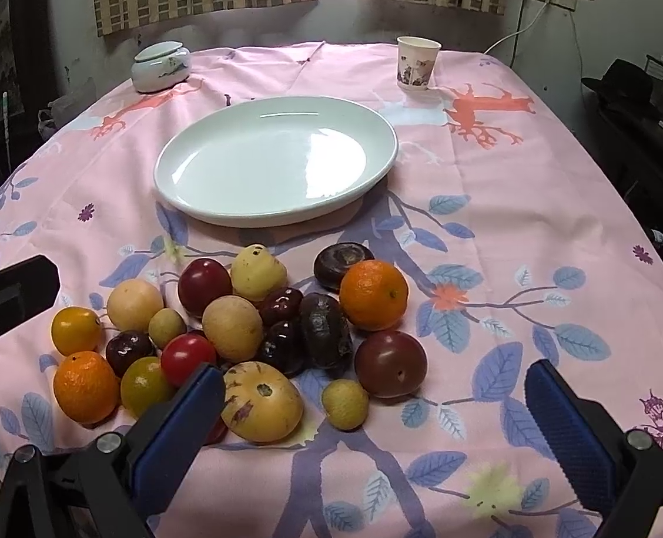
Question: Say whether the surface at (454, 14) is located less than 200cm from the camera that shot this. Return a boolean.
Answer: True

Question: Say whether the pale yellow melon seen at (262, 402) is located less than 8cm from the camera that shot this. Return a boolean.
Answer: False

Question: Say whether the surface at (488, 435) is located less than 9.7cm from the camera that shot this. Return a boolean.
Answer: False

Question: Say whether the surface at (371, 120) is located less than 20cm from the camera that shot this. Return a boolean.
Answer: False

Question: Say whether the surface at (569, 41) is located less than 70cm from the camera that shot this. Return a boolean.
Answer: False

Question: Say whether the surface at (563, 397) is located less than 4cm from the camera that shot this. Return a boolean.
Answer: False

